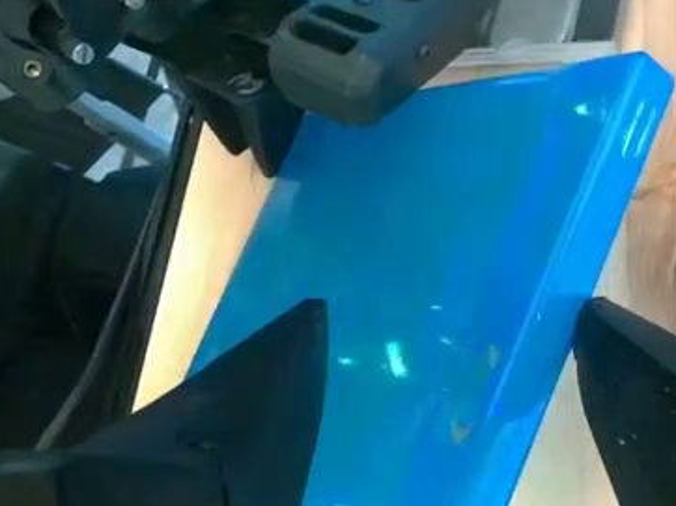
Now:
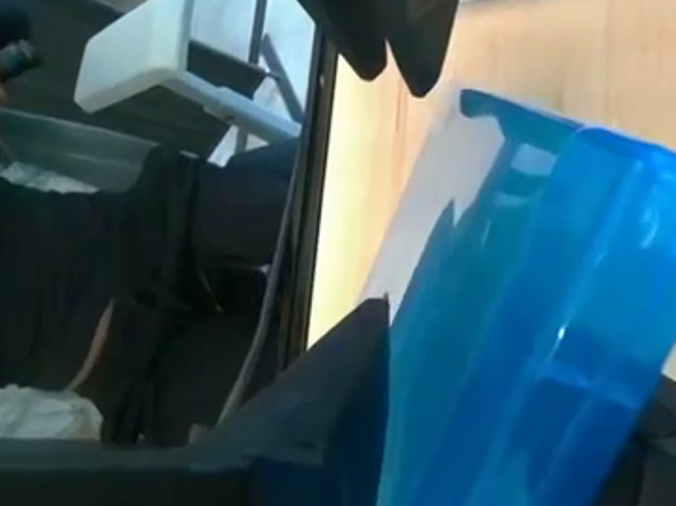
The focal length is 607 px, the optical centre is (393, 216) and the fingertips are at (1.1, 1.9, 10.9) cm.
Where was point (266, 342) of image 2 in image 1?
[103, 372]
